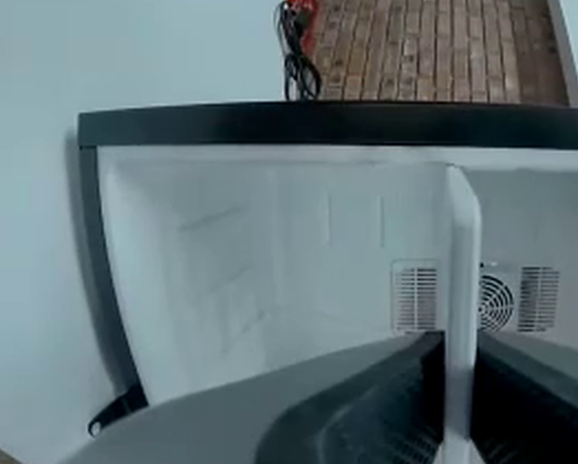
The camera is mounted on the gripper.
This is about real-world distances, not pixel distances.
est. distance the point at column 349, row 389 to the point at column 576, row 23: 119.5 cm
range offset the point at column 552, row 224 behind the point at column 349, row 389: 20.2 cm
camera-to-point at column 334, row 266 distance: 36.8 cm
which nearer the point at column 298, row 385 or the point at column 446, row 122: The point at column 298, row 385
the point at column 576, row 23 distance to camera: 62.2 cm
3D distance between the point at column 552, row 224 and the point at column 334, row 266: 24.7 cm
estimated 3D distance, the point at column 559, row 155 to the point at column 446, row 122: 5.6 cm
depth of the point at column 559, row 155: 11.1 cm
